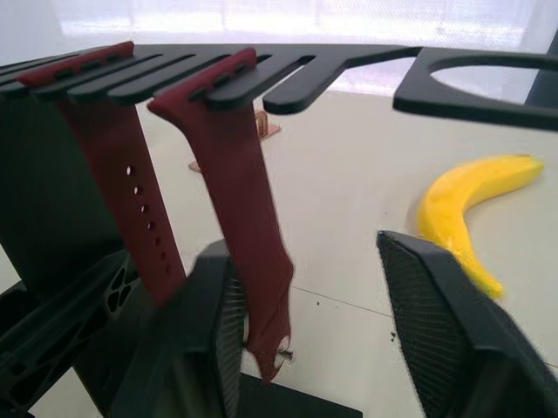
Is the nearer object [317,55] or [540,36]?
[317,55]

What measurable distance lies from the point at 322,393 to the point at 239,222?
14.4 centimetres

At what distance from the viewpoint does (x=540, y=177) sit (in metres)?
0.337

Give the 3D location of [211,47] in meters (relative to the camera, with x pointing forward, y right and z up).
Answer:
(0.082, -0.016, 0.038)

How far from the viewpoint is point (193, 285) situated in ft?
0.223

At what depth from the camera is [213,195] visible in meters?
0.066

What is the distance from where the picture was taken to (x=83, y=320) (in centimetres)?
9.9

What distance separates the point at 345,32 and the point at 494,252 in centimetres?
48.2

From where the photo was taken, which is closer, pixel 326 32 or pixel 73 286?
pixel 73 286

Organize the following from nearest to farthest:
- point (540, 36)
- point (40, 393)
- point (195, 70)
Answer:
point (195, 70)
point (40, 393)
point (540, 36)

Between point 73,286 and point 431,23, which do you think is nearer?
point 73,286

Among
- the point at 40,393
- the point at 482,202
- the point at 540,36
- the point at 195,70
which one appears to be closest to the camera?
the point at 195,70

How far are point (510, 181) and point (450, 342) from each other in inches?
12.32

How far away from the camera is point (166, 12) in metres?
0.681

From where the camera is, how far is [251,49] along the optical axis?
6.9 cm

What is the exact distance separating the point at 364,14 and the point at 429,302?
620 mm

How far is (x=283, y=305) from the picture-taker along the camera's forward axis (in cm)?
10.0

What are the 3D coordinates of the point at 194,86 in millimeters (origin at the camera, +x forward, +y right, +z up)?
(56, -14, 20)

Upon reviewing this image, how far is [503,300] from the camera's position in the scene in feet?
0.729

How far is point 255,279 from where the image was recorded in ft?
0.270

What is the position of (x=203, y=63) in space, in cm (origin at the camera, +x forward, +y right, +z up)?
(6.8, -1.5, 2.8)

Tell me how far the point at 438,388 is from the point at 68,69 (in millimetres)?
97
